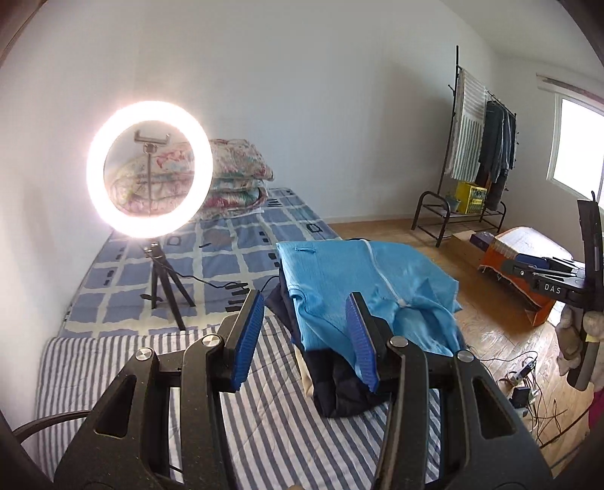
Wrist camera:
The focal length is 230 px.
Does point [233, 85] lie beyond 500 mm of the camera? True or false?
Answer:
true
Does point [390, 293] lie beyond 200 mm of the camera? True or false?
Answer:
true
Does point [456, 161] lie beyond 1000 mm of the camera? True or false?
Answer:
true
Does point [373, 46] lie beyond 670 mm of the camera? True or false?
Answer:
true
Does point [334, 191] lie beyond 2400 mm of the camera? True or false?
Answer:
false
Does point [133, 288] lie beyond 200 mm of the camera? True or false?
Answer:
true
